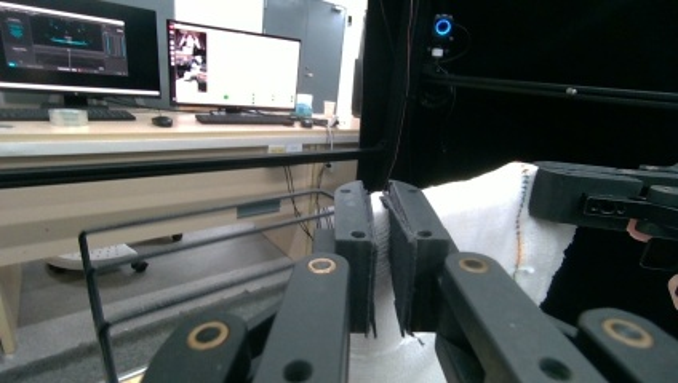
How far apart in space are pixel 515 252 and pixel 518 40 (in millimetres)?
1269

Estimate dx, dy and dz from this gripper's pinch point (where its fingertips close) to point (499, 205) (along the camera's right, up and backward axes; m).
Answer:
(0.066, 0.001, -0.049)

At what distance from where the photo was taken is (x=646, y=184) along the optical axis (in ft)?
0.552

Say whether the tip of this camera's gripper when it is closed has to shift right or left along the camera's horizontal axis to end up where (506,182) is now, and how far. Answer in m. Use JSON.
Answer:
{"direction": "right", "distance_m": 0.071}

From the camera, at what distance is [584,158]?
1.074 metres

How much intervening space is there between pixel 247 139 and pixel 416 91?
717mm

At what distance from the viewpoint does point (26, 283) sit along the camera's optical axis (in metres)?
1.485

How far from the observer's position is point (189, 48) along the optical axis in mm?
1480

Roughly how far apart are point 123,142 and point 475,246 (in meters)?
1.249

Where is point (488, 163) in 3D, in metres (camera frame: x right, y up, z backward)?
(0.581, 0.111, -1.350)

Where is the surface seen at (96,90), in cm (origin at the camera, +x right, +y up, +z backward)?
(-97.3, 40.8, -137.9)

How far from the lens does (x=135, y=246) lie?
71.67 inches

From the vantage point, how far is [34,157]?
1.018 meters

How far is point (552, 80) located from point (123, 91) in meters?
1.618

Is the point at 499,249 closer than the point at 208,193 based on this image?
Yes

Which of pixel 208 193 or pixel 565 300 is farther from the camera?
pixel 208 193

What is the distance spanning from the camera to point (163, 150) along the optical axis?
4.010 ft

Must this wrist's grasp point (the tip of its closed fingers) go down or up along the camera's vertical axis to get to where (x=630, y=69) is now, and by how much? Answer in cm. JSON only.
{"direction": "up", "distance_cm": 34.6}

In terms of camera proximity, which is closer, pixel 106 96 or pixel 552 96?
pixel 552 96

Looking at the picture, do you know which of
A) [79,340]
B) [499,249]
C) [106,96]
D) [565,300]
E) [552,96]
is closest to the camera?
[499,249]

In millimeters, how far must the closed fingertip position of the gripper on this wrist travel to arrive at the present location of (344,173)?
1663

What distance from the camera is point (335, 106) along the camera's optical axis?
86.07 inches

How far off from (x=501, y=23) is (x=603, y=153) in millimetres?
567

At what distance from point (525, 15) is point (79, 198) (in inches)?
63.71

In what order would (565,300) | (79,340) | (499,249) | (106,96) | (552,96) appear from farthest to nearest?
(106,96) → (79,340) → (565,300) → (552,96) → (499,249)

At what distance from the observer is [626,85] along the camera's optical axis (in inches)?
37.79

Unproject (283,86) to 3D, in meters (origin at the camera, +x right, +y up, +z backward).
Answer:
(-0.284, 0.537, -1.771)
